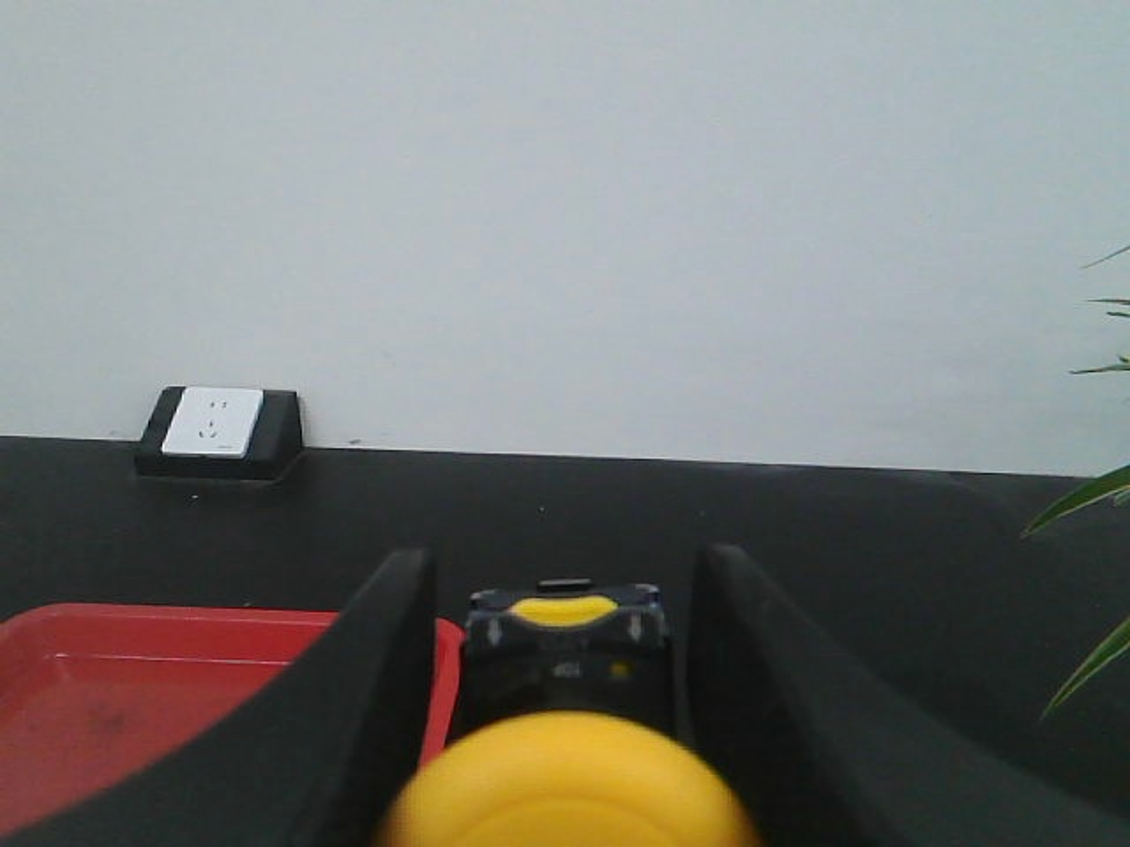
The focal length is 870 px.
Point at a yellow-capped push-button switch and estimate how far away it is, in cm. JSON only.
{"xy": [539, 609], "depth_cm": 11.5}
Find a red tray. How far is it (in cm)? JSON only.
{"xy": [108, 687], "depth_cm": 60.5}
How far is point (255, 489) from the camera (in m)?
0.895
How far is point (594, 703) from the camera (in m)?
0.104
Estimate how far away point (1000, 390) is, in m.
0.939
